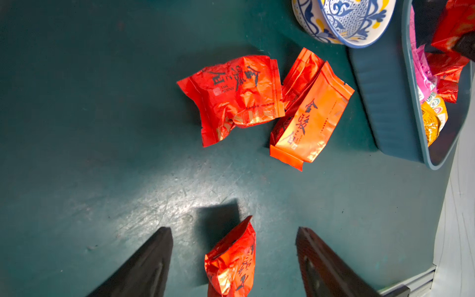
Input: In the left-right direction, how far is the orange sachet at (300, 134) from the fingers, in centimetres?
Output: right: 6.6 centimetres
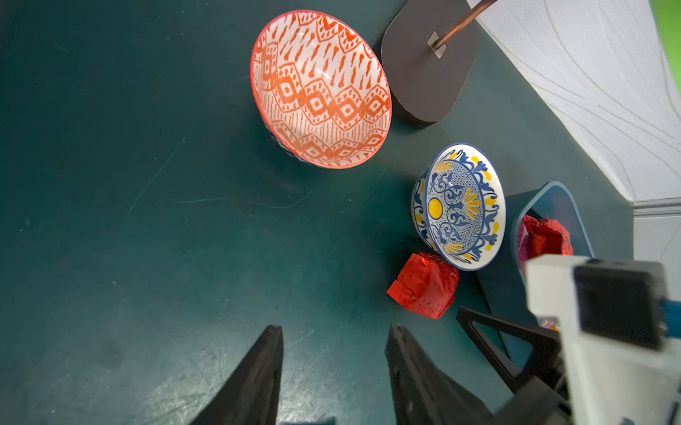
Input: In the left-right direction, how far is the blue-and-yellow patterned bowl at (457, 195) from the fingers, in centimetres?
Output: right: 13.9 centimetres
